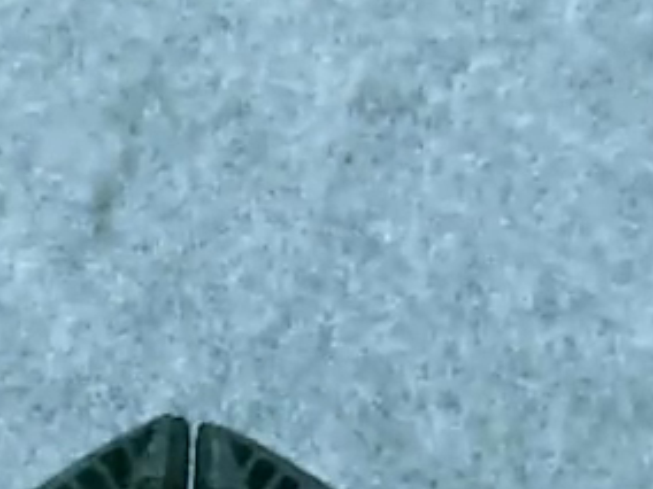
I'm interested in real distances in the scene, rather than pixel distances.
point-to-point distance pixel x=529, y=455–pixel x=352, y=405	25 mm.
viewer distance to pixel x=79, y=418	142 mm.
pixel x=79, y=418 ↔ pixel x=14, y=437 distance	9 mm.
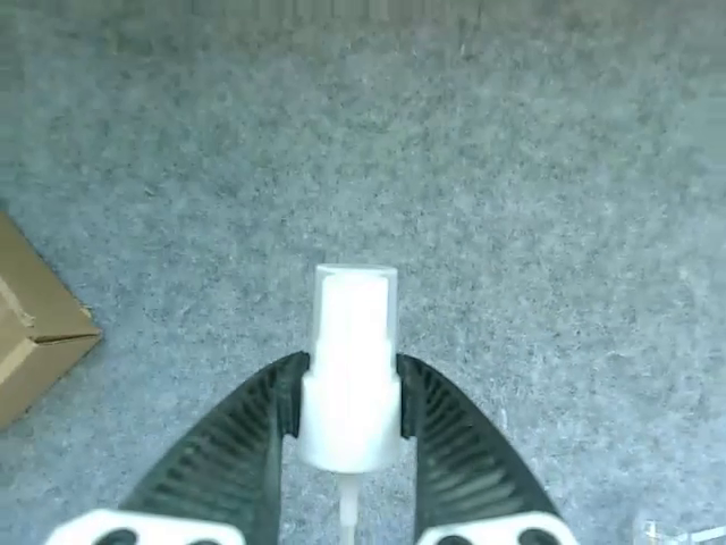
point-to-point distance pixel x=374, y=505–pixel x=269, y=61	198 mm.
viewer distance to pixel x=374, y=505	214 mm.
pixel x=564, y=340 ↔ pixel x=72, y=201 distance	228 mm.
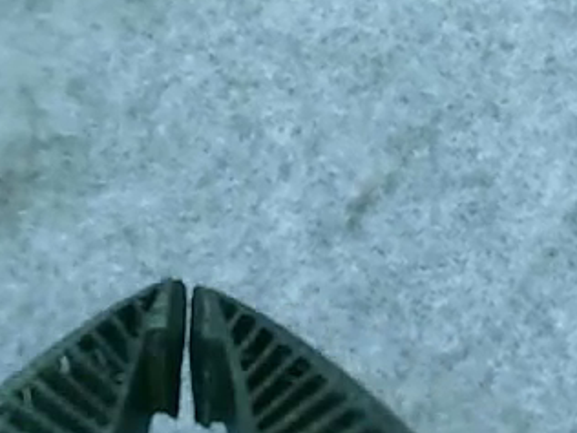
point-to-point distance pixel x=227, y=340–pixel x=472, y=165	66 mm.
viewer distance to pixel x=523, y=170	157 mm.
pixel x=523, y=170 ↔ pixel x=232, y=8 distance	63 mm.
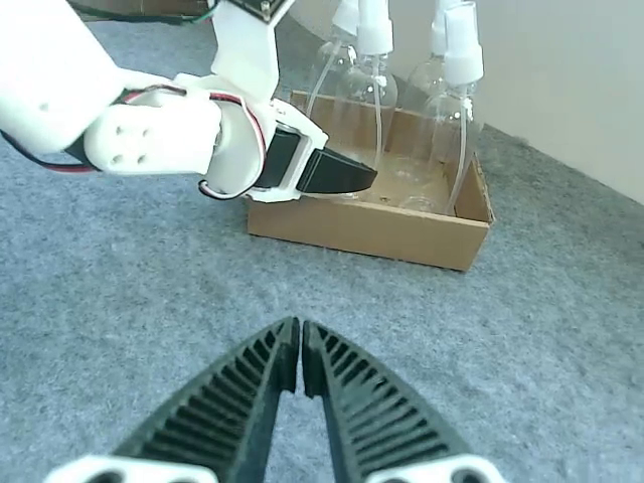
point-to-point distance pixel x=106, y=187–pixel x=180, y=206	55 mm.
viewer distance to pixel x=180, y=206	315 mm.
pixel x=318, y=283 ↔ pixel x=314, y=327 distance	159 mm.
